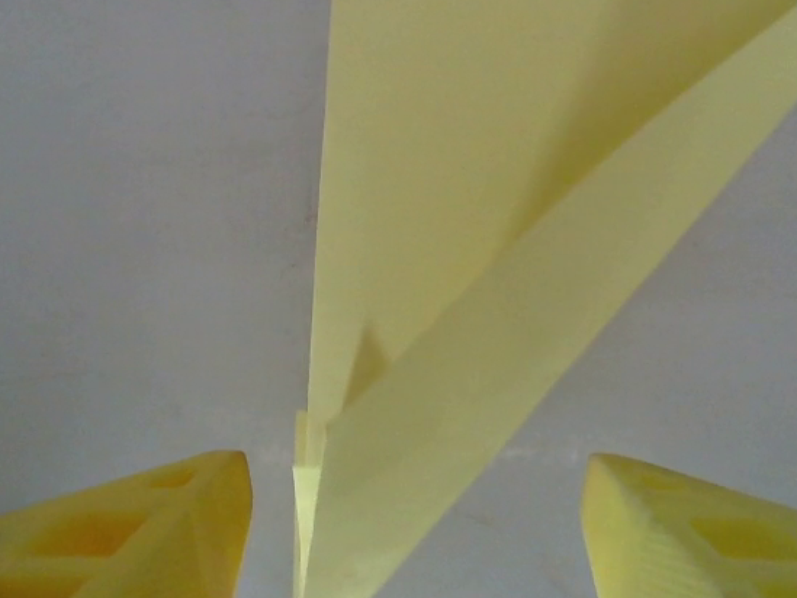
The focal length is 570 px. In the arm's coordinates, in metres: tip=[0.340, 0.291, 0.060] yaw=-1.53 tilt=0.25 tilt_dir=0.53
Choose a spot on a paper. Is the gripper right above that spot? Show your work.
Paper: pixel (543, 109)
Going straight down, the gripper lands at: (439, 375)
Error right in the image ≈ 0.020 m
Error up in the image ≈ 0.060 m
Image right, in the arm's axes = (cos(yaw), sin(yaw)) = (cos(-1.53), sin(-1.53)) = (0.041, -0.999)
Image up, in the arm's axes = (-sin(yaw), cos(yaw)) = (0.999, 0.041)
Move = error right × image right + error up × image up = 0.020 × (0.041, -0.999) + 0.060 × (0.999, 0.041) = (0.061, -0.018) m
Goal = tip + move = (0.340, 0.291) + (0.061, -0.018) = (0.401, 0.273) m
Length of the move = √(0.061² + (-0.018)²) = 0.064 m
Lined up (within 0.02 m)? 0.064 ≥ 0.02, so no
